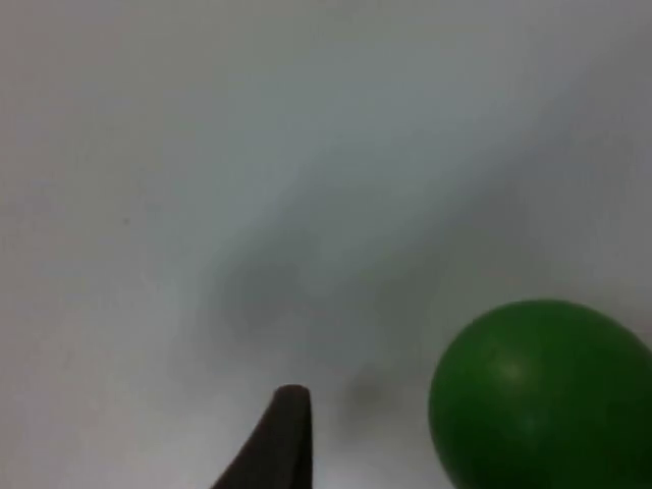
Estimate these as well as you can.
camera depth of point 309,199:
5.2 in
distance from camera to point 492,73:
5.1 in
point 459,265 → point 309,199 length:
1.4 in
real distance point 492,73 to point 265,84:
1.9 in
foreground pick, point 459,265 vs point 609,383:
point 609,383
